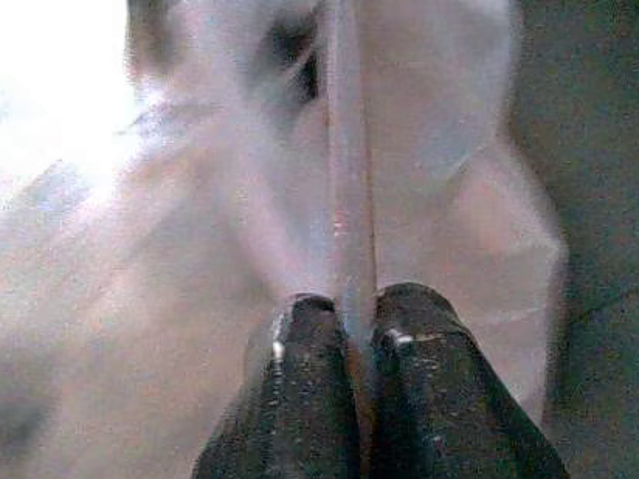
How far off is point x=84, y=166 from whoever took this picture? I need it in inches. A rough figure will do. Just the number.
48

At what distance from the camera does point x=58, y=363 appear? I need it in inches. A rough figure will do. Just the number.
35

Estimate how far from the lens point x=82, y=157 is. I need it in inches. A rough figure will do. Just the number.
49

Guess how far point x=405, y=343 is from the lens. I need it in inches. A rough figure will do. Just the number.
3

What's the distance between point x=117, y=247 and point x=58, y=363? I need it in inches. A rough figure will do. Just the number.
10

the camera and point x=117, y=247 more than 20 inches apart? (Y/N)
Y.

depth of point x=65, y=241
I need it in inches. A rough figure will do. Just the number.
42

Estimate depth: point x=3, y=234. I need it in inches. A rough figure will do. Just the number.
42

